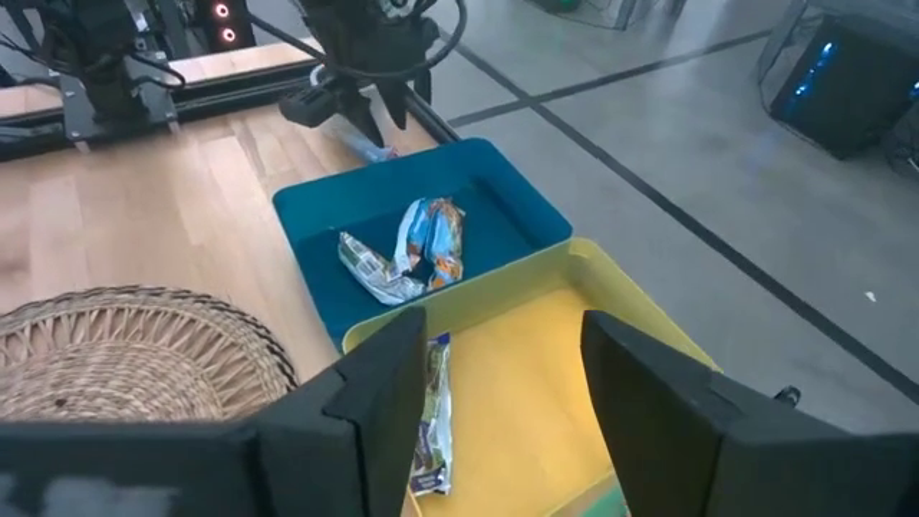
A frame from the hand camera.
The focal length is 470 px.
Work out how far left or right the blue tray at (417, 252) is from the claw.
Should be 5.4 centimeters left.
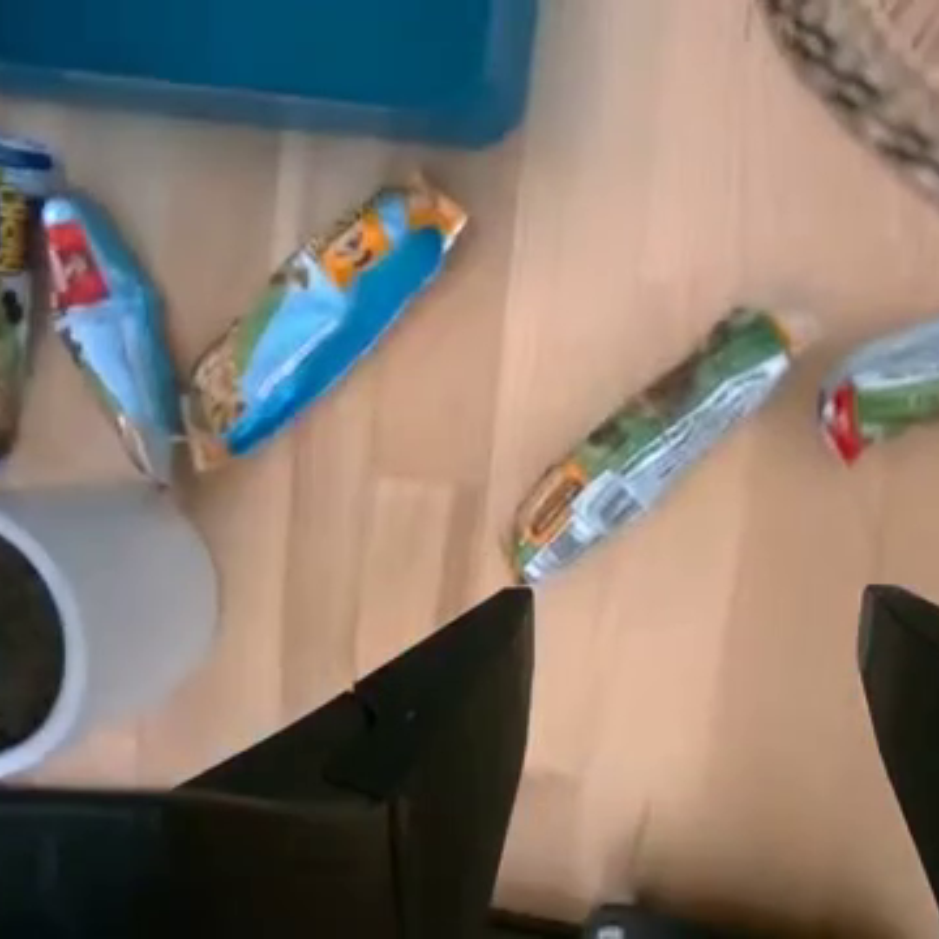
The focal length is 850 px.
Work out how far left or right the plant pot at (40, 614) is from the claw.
Should be 18.9 centimeters left.
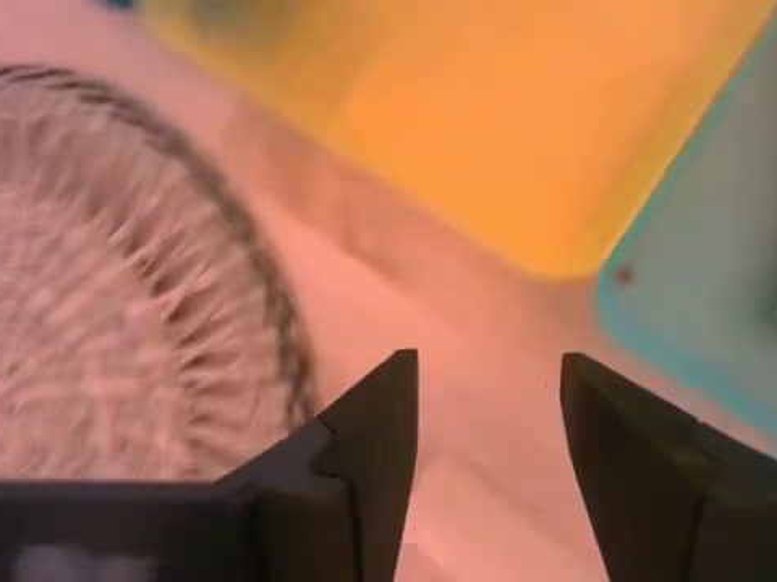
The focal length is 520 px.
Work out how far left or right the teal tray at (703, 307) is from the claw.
Should be 9.1 centimeters right.
